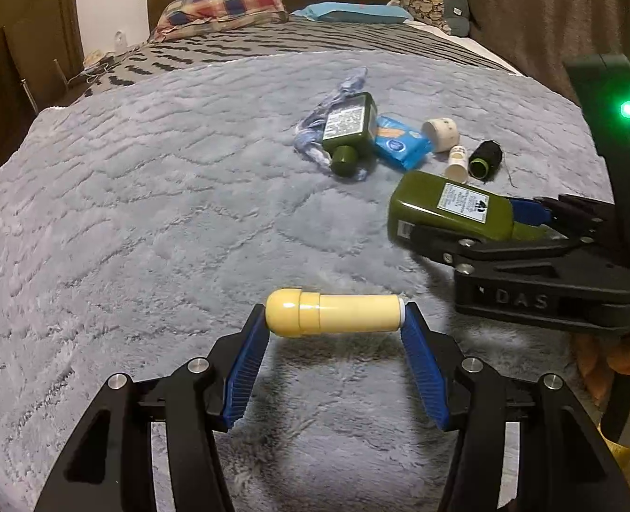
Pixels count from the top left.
1. How much farther into the scene does the grey fleece blanket located at <147, 196> lie than the cream-yellow tube located at <330, 312>, in inches? Answer in JSON.
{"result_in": 4.0}
2. Can you estimate how far the crumpled blue-white wrapper located at <307, 140> is from the grey fleece blanket located at <147, 196>, in inches? Answer in JSON.
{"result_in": 5.8}
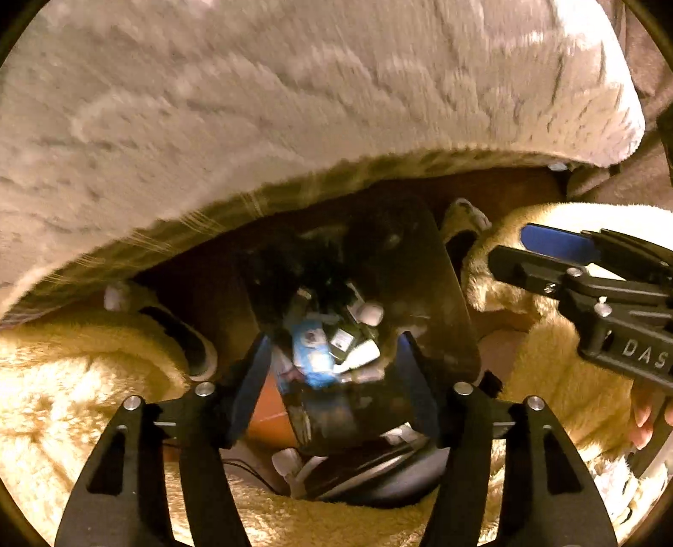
3. How much farther into the scene does the dark reddish floor located at <267, 414> lie than point <457, 88>, in inches? Answer in JSON.
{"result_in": 11.9}
4. Can you estimate how far the dark reddish floor located at <267, 414> is from the white fluffy blanket located at <293, 103>, in inches? Answer in JSON.
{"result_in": 17.4}
